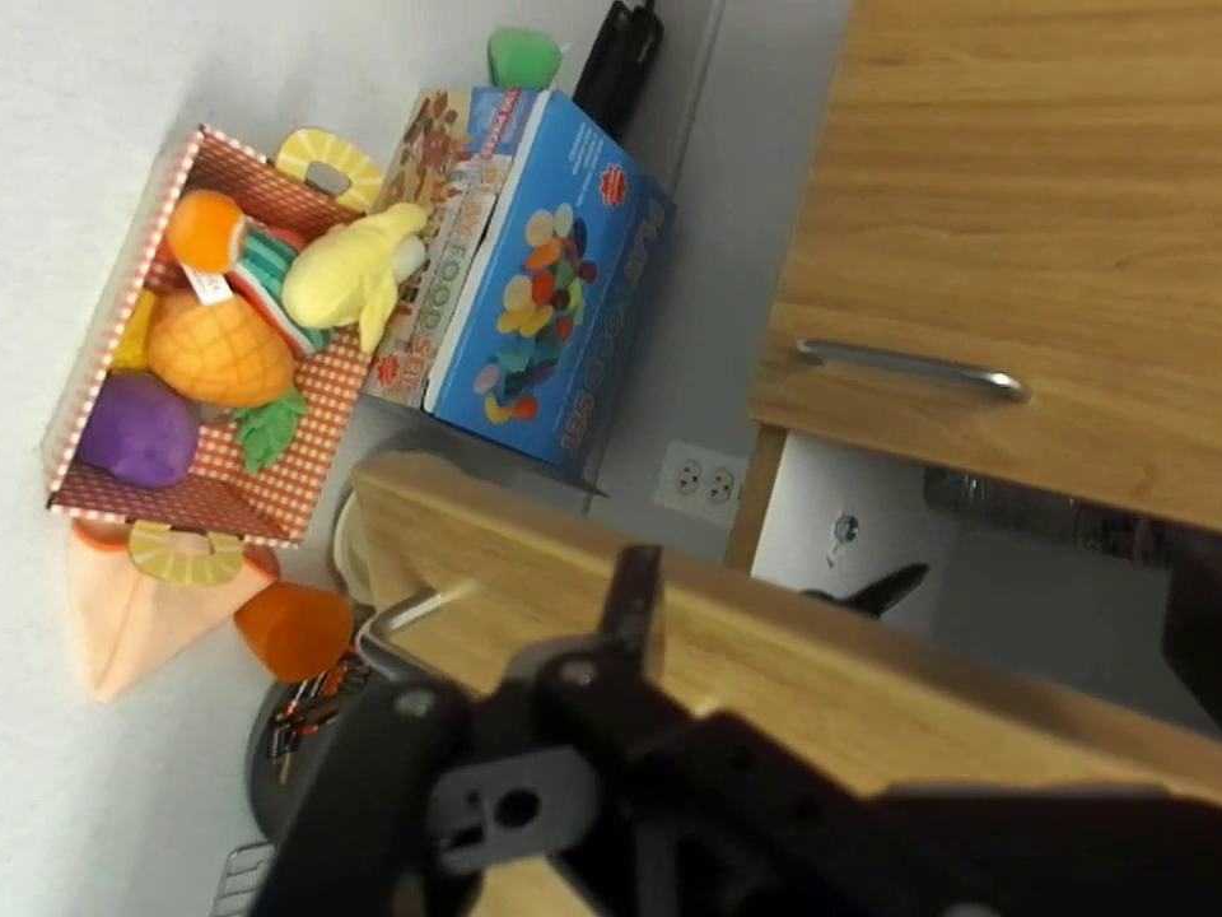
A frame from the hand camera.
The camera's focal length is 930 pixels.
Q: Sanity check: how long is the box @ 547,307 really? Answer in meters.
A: around 0.276 m
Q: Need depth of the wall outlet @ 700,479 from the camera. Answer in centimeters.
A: The wall outlet @ 700,479 sits about 91.1 cm away.
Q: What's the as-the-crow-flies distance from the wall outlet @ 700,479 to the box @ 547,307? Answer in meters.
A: 0.231 m or so.
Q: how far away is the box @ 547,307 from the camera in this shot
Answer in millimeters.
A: I'd estimate 784 mm.
